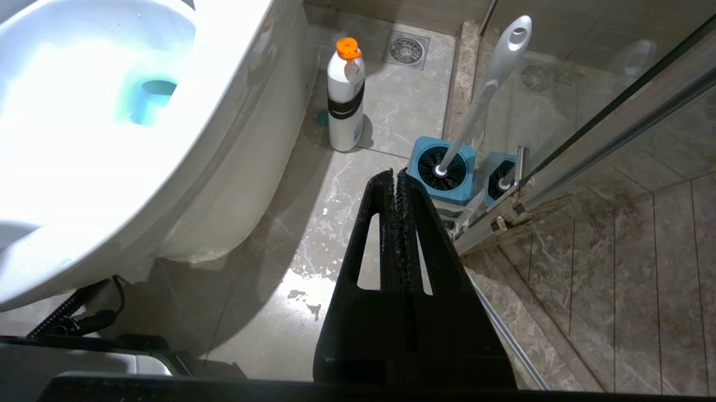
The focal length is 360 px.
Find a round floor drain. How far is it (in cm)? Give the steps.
Location: (406, 48)
Opposite edges: (390, 50), (423, 50)
Apparent span = 423 − 390 = 33 px
True span ≈ 7.7 cm
Depth = focal length × true span / apparent span = 360 × 7.7 / 33 = 84.0 cm
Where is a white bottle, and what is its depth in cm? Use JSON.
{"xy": [347, 70], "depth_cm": 51.8}
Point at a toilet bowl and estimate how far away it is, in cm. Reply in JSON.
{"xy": [155, 90], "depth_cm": 53.2}
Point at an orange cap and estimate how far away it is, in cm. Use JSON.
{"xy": [347, 45], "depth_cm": 49.9}
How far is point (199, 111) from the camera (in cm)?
31.9
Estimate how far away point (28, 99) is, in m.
0.44
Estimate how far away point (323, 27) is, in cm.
83.2
